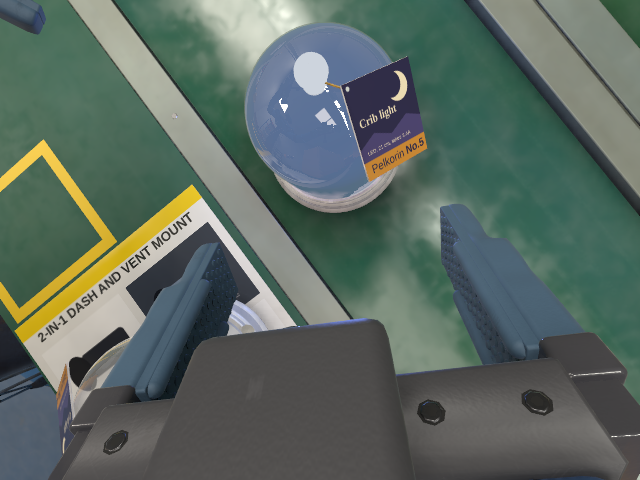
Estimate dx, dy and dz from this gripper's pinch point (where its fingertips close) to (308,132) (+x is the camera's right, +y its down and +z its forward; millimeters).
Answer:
(-13, -84, 102)

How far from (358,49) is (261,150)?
0.107m

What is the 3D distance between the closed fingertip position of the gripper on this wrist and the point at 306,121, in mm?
136

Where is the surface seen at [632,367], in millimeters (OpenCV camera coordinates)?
(361, 147, 410)

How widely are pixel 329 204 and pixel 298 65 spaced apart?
205 mm

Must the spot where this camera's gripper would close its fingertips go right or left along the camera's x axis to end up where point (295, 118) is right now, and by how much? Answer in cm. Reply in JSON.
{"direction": "left", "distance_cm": 2.3}

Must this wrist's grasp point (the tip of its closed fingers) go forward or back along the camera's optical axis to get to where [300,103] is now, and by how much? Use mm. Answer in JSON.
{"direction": "forward", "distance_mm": 97}

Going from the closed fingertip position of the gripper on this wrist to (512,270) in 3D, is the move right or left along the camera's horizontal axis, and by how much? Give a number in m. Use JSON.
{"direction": "right", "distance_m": 0.051}

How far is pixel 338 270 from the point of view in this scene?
1.463 feet

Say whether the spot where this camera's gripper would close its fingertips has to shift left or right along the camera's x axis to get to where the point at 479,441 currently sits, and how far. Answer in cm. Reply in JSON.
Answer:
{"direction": "right", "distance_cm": 2.1}

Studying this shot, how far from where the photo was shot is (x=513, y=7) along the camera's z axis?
0.399 meters

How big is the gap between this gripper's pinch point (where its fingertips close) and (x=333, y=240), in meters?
0.288

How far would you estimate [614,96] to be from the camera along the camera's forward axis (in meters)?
0.392

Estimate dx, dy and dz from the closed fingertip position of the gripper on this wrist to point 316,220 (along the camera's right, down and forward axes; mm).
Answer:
(-9, -30, 289)

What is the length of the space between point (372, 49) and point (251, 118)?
0.107 m

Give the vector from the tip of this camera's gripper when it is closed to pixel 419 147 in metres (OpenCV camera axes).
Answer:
(0.076, -0.081, 0.131)

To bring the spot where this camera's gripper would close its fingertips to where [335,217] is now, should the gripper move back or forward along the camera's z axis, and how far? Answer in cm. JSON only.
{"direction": "forward", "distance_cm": 28.7}

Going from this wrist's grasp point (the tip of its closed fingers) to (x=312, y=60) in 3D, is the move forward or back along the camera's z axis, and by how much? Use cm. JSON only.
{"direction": "forward", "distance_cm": 6.5}

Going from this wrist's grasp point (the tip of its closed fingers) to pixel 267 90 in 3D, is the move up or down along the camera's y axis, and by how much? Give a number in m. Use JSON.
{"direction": "up", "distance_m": 0.117}

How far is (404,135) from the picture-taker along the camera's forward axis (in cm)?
27.9
